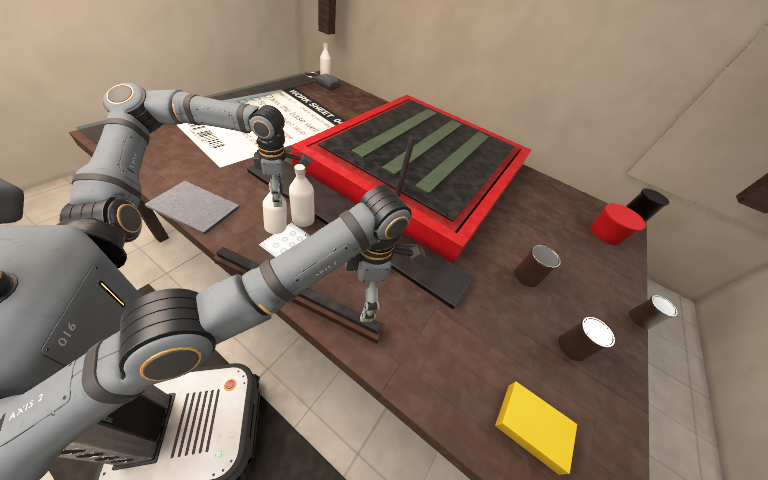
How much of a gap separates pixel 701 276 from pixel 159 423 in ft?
11.399

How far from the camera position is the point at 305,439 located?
1.289 metres

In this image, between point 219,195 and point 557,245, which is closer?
point 219,195

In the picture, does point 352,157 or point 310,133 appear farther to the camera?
point 310,133

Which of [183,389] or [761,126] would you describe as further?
[761,126]

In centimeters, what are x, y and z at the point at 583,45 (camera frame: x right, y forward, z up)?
(130.7, 184.5, 127.4)

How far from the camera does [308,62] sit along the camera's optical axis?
3190 mm

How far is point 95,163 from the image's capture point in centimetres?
58.6

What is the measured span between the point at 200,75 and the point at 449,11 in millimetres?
2162

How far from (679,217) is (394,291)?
237.6 centimetres

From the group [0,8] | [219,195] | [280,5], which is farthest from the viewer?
[280,5]

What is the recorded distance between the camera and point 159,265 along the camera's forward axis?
1749mm

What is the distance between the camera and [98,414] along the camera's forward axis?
1.070 ft

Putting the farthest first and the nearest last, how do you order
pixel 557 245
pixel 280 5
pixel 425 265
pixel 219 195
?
pixel 280 5 → pixel 557 245 → pixel 219 195 → pixel 425 265

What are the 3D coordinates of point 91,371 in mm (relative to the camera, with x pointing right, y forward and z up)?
(-327, 315, -147)

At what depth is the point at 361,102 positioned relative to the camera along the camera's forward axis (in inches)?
80.08

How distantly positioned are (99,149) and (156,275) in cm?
139.9

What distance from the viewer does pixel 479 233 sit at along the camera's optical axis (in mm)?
1299

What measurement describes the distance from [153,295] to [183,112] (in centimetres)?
54.0

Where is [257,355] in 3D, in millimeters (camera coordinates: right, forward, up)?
(-672, 1497, -614)

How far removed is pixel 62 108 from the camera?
190.6cm

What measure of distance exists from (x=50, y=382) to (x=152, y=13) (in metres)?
2.777

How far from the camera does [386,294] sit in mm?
1002
